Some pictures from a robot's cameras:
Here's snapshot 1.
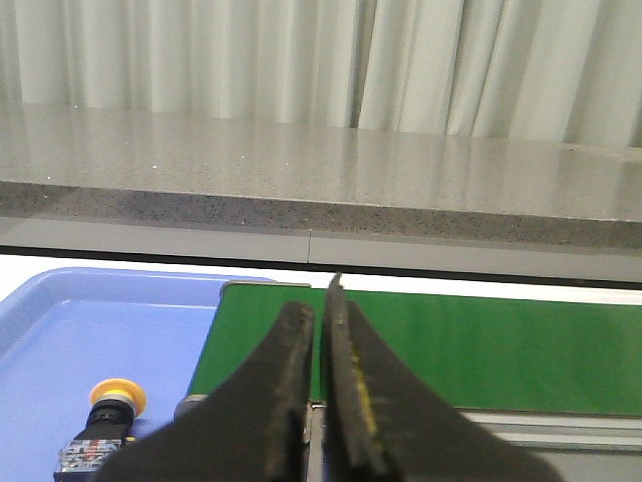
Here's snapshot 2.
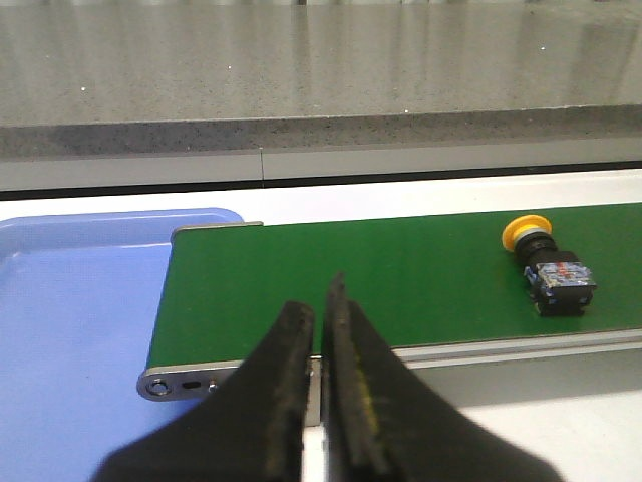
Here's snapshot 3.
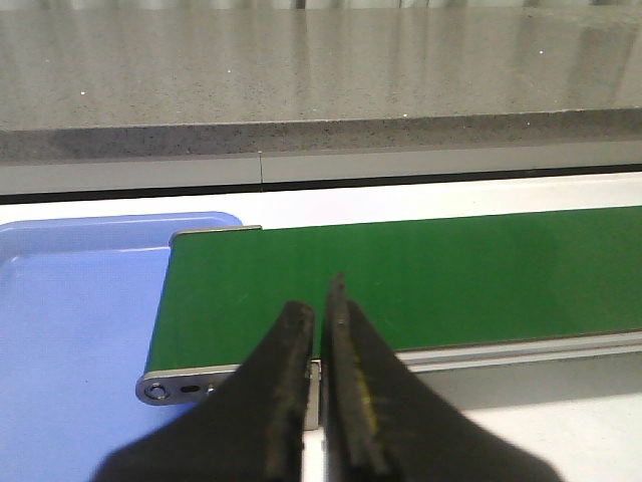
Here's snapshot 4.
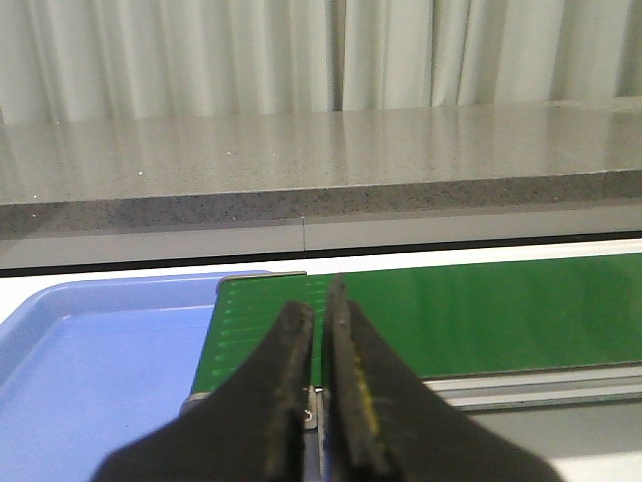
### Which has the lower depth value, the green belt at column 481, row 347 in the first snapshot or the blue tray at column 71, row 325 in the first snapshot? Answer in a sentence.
Comparing the green belt at column 481, row 347 in the first snapshot and the blue tray at column 71, row 325 in the first snapshot, the smaller distance from the camera belongs to the green belt.

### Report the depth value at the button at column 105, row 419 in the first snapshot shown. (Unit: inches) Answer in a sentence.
The button at column 105, row 419 in the first snapshot shown appears at a camera distance of 13.2 in.

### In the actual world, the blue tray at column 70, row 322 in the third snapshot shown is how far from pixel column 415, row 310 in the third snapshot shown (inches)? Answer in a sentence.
Measured point to point, the blue tray at column 70, row 322 in the third snapshot shown and pixel column 415, row 310 in the third snapshot shown are 11.8 in apart.

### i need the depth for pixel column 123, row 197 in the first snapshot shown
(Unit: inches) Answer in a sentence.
Seen from the camera, pixel column 123, row 197 in the first snapshot shown lies at a depth of 23.8 in.

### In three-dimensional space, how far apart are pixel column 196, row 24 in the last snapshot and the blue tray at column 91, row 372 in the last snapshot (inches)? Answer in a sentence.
The 3D distance between pixel column 196, row 24 in the last snapshot and the blue tray at column 91, row 372 in the last snapshot comes to 33.2 in.

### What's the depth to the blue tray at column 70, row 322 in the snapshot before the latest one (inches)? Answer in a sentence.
The estimated depth of the blue tray at column 70, row 322 in the snapshot before the latest one from the camera is 17.2 in.

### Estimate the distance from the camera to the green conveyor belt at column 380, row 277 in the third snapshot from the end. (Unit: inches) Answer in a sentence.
The camera is separated from the green conveyor belt at column 380, row 277 in the third snapshot from the end by 15.2 in.

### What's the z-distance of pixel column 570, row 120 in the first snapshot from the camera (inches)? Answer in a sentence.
The photo places pixel column 570, row 120 in the first snapshot at a depth of 46.3 in.

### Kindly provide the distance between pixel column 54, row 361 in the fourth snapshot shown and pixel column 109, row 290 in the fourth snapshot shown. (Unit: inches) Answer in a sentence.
The direct distance between pixel column 54, row 361 in the fourth snapshot shown and pixel column 109, row 290 in the fourth snapshot shown works out to 3.7 in.

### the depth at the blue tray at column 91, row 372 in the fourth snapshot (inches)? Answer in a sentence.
The range from the camera to the blue tray at column 91, row 372 in the fourth snapshot is 17.0 in.

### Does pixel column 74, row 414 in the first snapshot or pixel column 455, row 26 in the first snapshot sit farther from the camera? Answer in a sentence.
Comparing pixel column 74, row 414 in the first snapshot with pixel column 455, row 26 in the first snapshot, the object at greater depth is pixel column 455, row 26 in the first snapshot.

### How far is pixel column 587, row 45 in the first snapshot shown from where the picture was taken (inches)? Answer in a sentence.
The camera is separated from pixel column 587, row 45 in the first snapshot shown by 43.3 in.

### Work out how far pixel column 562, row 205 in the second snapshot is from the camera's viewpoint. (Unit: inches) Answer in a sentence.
The distance from the camera to pixel column 562, row 205 in the second snapshot is 23.3 in.

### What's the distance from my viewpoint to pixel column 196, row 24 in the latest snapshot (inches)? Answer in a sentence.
The estimated depth of pixel column 196, row 24 in the latest snapshot from the camera is 41.9 in.

